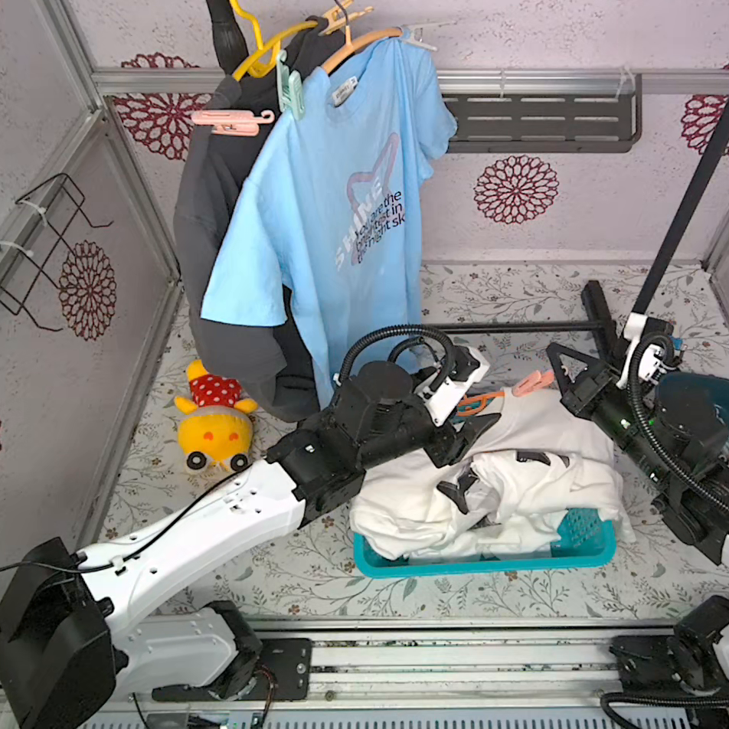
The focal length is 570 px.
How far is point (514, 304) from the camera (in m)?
1.172
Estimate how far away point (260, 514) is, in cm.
50.4
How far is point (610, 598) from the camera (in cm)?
81.8
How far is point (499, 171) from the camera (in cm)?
111.6
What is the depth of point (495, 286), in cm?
121.1
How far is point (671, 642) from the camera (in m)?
0.690
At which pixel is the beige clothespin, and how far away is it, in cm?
(334, 18), 69.2 cm
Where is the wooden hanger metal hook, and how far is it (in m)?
(351, 46), 0.587 m
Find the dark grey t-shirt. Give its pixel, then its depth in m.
(267, 374), 0.733 m
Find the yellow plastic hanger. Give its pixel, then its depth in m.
(266, 57), 0.621 m
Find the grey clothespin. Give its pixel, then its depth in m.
(417, 36), 0.688 m
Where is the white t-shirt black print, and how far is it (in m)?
(542, 457), 0.797 m
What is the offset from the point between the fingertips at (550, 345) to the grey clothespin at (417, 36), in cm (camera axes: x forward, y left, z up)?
-4.7, 17.2, 37.6
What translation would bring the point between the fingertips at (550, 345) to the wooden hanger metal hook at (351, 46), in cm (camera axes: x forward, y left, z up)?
-14.8, 23.9, 31.5
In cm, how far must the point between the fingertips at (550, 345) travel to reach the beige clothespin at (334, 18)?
48.5
